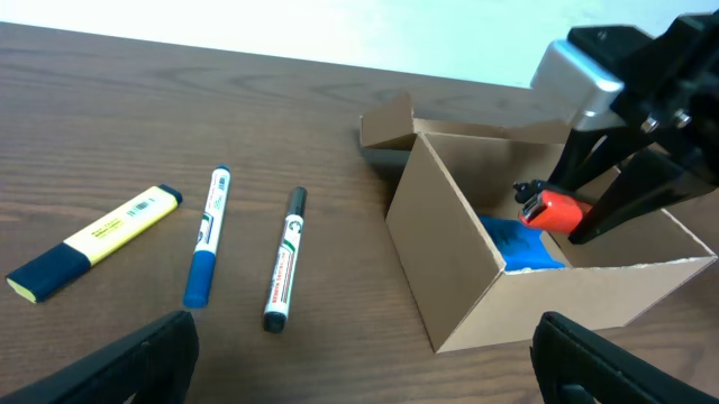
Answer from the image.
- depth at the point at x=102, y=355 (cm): 6.8
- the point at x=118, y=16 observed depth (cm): 48.4
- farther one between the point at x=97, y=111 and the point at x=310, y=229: point at x=97, y=111
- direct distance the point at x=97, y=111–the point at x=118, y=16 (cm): 20.2
